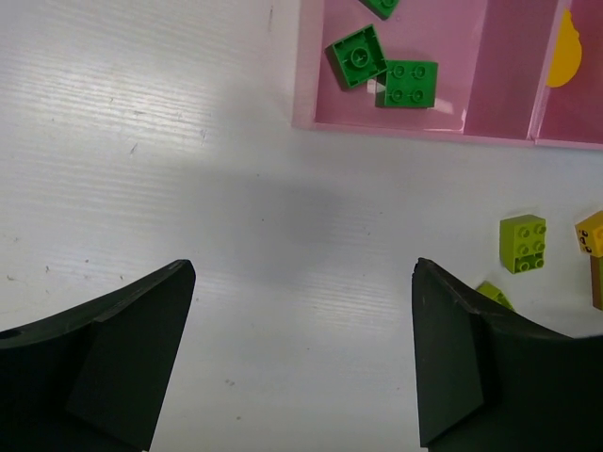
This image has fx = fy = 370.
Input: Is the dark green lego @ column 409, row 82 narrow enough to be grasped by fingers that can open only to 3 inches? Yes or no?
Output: yes
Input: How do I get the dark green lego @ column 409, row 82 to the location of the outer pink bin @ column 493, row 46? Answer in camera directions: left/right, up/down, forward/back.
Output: right 2.6 inches, up 1.2 inches, forward 0.3 inches
